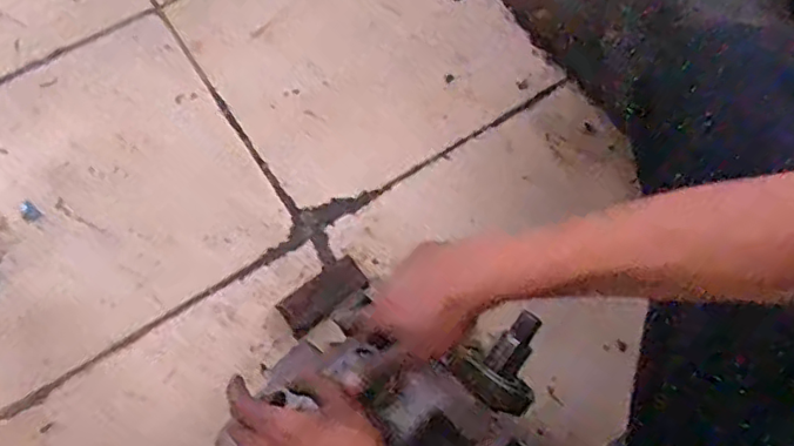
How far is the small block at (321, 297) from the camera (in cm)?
76.6
